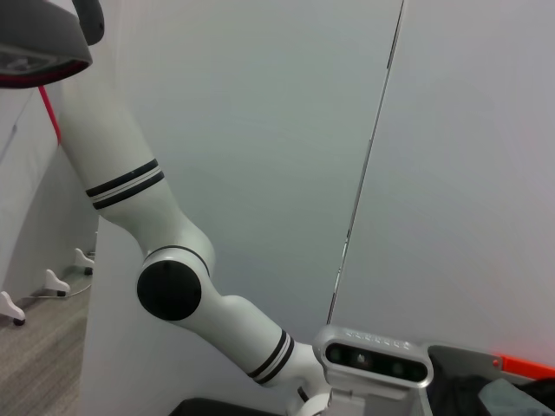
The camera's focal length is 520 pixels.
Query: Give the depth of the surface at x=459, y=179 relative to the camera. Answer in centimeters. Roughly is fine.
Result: about 78 cm
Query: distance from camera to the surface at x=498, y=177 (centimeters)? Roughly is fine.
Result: about 77 cm
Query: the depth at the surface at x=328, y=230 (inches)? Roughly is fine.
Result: about 32 in
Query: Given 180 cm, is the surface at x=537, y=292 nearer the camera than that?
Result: yes
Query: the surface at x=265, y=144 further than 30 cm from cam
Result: yes
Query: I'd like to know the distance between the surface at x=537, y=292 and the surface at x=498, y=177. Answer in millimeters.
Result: about 189 mm
